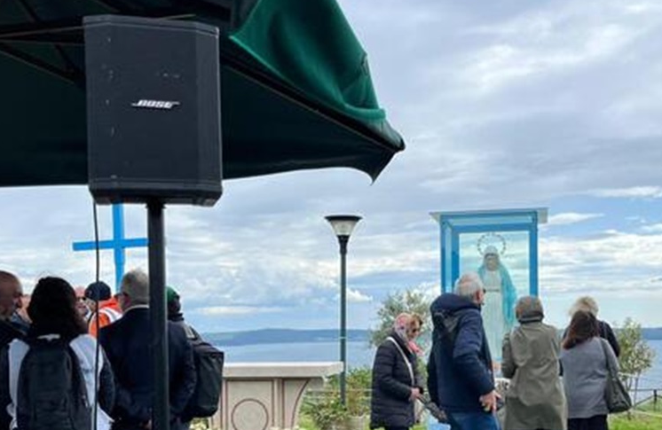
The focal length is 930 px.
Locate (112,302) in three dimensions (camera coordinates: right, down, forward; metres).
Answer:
(-1.63, 0.66, 6.99)

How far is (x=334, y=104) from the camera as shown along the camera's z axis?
10.8ft

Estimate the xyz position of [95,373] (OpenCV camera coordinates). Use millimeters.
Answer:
(-868, 587, 3440)

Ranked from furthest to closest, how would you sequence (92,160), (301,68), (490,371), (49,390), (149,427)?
(490,371)
(149,427)
(49,390)
(301,68)
(92,160)

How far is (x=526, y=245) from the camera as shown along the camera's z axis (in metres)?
9.45

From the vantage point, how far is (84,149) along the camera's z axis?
15.6 feet

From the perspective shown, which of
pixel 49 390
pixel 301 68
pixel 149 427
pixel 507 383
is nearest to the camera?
pixel 301 68

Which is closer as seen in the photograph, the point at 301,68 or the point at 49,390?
the point at 301,68

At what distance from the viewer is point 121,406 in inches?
168

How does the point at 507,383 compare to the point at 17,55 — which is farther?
the point at 507,383

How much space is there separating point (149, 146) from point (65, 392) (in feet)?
5.92

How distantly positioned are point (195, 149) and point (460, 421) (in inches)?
169

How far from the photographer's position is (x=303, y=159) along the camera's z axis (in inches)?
181

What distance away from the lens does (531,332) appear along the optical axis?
6.74m

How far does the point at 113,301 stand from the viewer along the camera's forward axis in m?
7.02

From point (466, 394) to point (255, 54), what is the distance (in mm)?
3775

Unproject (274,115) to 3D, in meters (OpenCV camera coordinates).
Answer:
(-0.25, -0.45, 4.26)

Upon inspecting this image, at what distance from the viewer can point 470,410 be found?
6.00 m

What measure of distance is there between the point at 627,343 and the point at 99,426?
16706mm

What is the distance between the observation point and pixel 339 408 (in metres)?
11.9

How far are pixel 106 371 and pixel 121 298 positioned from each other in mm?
633

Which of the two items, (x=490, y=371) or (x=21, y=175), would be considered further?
(x=490, y=371)

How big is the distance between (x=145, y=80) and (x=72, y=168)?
112 inches
